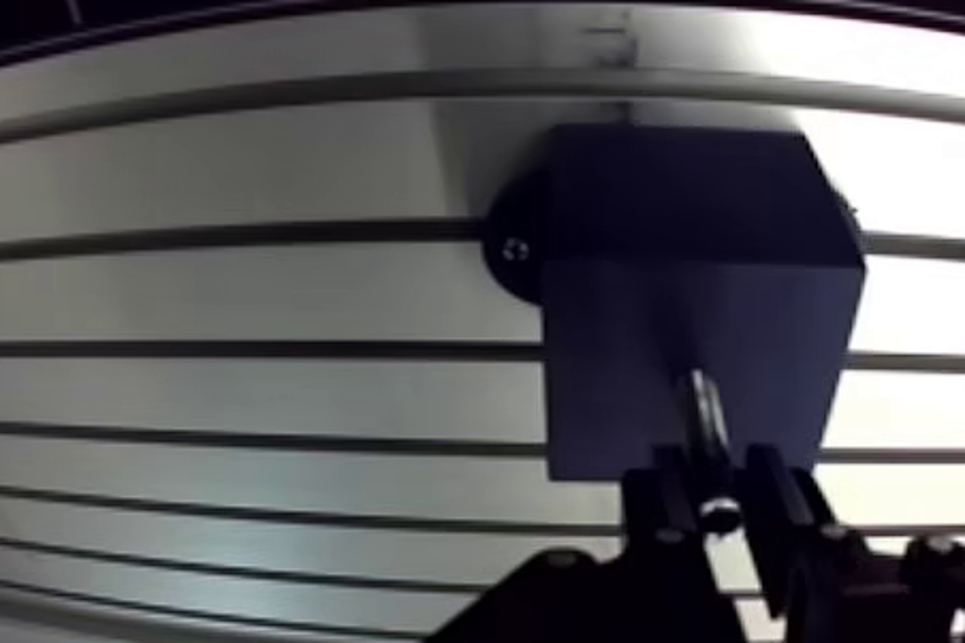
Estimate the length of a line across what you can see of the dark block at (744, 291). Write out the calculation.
Actual span: about 7.6 cm
Opposite edges: (535, 306), (863, 283)
Span in the image = sqrt((863 - 535)^2 + (306 - 283)^2) = 329 px
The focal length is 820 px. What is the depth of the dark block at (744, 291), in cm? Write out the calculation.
Depth = focal length * actual span / span in the image = 820 * 7.6 / 329 = 18.9 cm
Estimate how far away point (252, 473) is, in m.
0.339
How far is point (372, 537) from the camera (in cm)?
36.7
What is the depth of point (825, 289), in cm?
17.9
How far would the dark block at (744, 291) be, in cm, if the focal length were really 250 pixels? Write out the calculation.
Depth = focal length * actual span / span in the image = 250 * 7.6 / 329 = 5.8 cm
